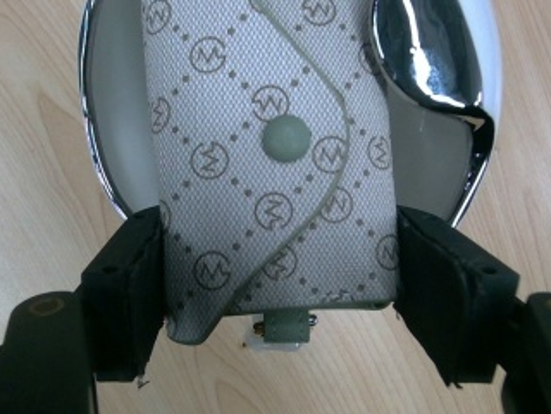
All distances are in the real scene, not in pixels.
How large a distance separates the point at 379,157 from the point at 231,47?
0.041m

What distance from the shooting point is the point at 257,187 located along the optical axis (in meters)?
0.082

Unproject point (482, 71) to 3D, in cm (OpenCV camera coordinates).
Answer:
(5.0, -3.3, 9.4)

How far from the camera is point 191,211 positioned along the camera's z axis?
82 millimetres

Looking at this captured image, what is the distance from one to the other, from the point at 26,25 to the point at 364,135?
17.7 cm

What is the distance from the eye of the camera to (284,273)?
8.4cm

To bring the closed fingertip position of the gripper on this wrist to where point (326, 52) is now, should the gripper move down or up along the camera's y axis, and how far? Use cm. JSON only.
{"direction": "up", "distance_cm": 4.0}

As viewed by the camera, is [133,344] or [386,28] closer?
[133,344]

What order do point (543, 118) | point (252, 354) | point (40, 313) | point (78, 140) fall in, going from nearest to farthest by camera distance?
point (40, 313), point (78, 140), point (252, 354), point (543, 118)

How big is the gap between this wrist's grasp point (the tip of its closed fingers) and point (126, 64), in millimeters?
75

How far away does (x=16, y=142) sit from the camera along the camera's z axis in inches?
6.89

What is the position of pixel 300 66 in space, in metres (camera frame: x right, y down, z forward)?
(0.005, -0.030, 0.082)

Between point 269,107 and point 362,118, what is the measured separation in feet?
0.069

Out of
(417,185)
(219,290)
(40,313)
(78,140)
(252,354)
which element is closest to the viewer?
(40,313)

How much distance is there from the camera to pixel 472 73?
93 mm

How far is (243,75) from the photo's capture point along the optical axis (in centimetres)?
8.0

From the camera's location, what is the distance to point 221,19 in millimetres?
80

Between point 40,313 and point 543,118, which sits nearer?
point 40,313

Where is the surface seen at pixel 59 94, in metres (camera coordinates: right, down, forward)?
(-0.107, -0.056, 0.177)

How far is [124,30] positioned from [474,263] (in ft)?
0.378

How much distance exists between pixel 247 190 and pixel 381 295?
39 millimetres

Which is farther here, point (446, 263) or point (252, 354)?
point (252, 354)

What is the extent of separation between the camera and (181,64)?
0.262ft

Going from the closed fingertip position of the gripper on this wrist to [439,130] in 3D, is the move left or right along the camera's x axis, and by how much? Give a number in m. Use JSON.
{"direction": "right", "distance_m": 0.046}

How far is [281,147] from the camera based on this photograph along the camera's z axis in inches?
3.20

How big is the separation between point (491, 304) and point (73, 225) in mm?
185

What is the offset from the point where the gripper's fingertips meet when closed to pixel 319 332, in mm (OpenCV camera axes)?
(25, 68, 113)
